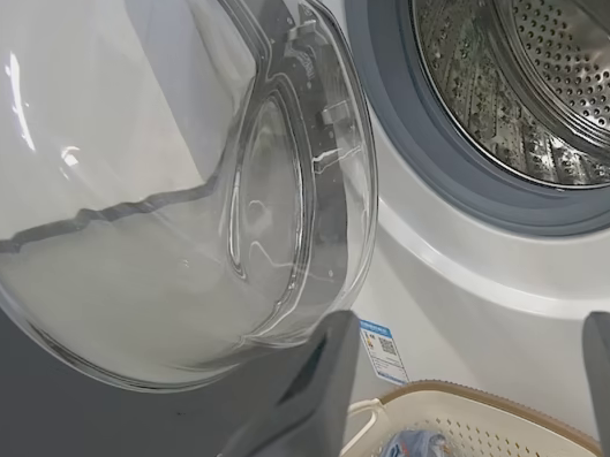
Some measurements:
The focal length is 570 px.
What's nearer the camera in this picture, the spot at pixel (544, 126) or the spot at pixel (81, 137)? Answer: the spot at pixel (81, 137)
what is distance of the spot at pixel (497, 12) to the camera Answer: about 67 cm
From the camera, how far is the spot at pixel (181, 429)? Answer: about 34 cm
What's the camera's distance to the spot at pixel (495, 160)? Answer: about 54 cm
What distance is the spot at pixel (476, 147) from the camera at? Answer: about 54 cm
